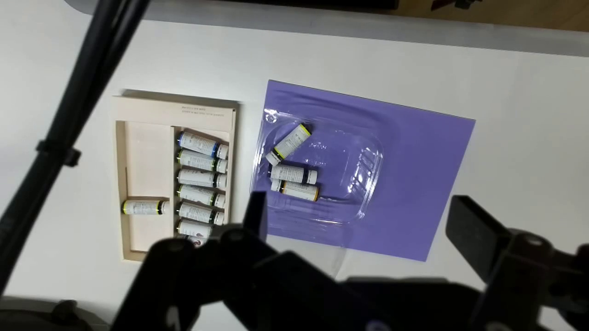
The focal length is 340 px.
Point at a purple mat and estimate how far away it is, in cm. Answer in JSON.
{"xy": [418, 161], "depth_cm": 55.3}
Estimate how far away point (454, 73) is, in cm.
51.2
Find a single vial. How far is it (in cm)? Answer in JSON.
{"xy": [142, 207], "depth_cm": 55.7}
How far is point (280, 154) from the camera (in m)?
0.52
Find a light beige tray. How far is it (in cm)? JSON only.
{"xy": [168, 109], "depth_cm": 50.2}
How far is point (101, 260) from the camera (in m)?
0.62
